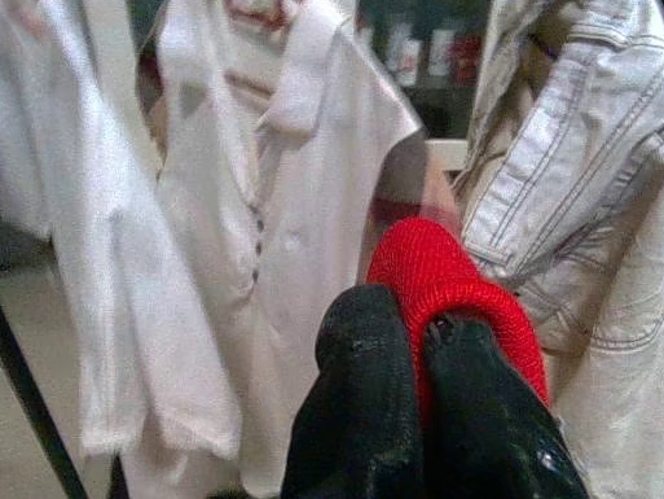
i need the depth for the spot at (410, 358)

roughly 6.8 cm

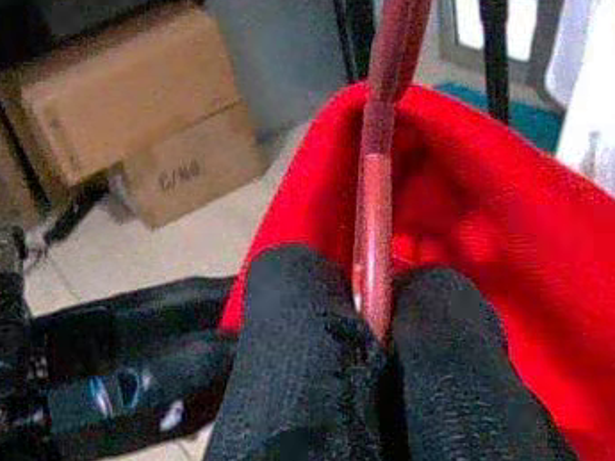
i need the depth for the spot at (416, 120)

roughly 11.1 cm

